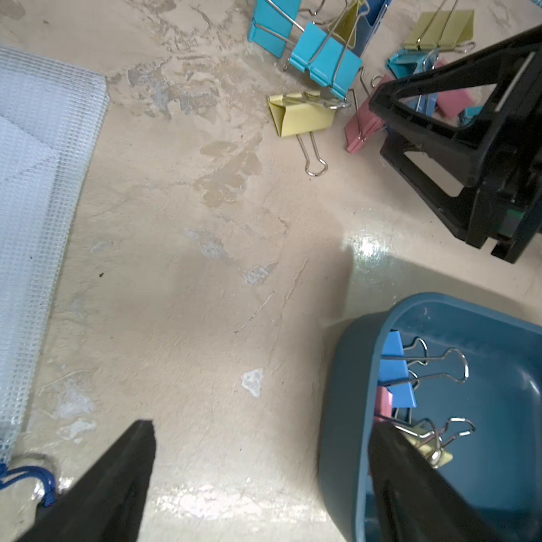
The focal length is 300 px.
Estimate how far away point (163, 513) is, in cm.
17.8
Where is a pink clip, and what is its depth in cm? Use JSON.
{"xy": [353, 138], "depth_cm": 25.8}
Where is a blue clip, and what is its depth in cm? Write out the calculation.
Pixel: (335, 64)
Edges: (298, 41), (353, 81)
Apparent size = √((353 - 298)² + (81 - 41)²) = 68 px
Real size ≈ 4.8 cm
Distance = focal length × real size / apparent size = 300 × 4.8 / 68 = 21.2 cm
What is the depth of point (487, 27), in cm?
37.0
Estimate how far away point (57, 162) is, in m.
0.19
